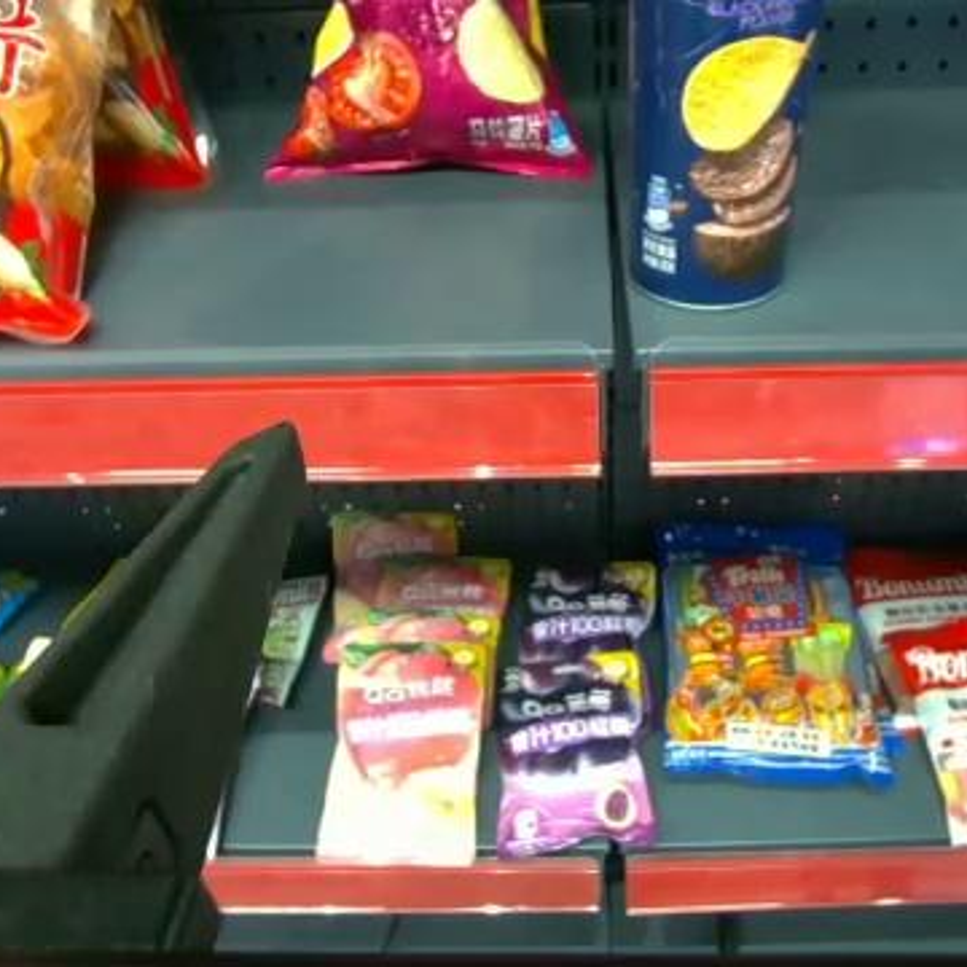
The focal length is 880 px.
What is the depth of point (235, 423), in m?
0.329
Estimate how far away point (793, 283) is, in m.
0.355
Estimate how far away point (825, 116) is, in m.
0.509
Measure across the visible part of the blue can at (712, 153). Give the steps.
Physical size: about 5.9 cm
Endpoints: (636, 153), (797, 154)
Apparent size = sqrt((797 - 636)^2 + (154 - 153)^2) = 161 px
